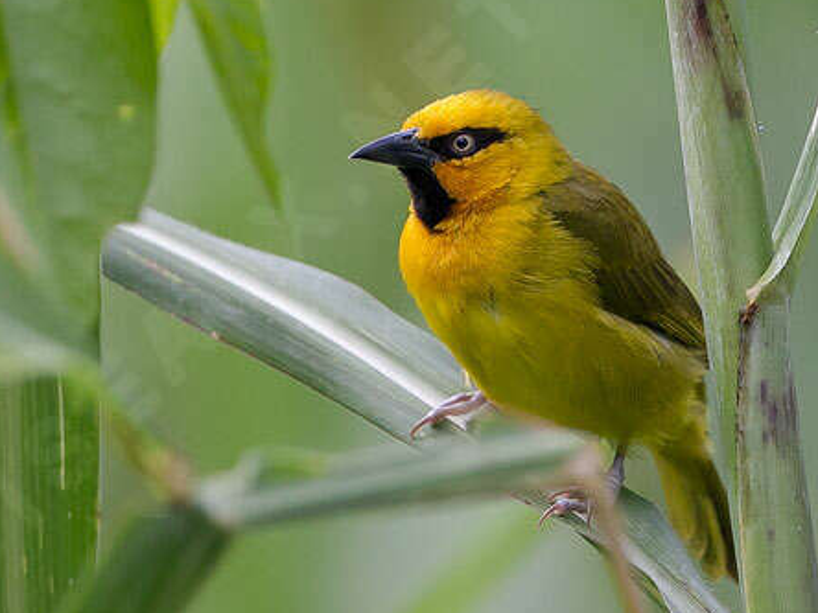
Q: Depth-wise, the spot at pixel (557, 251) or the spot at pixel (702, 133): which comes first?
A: the spot at pixel (702, 133)
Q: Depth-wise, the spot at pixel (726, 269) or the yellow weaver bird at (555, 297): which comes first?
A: the spot at pixel (726, 269)
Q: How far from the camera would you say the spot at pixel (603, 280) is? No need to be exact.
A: about 0.48 m
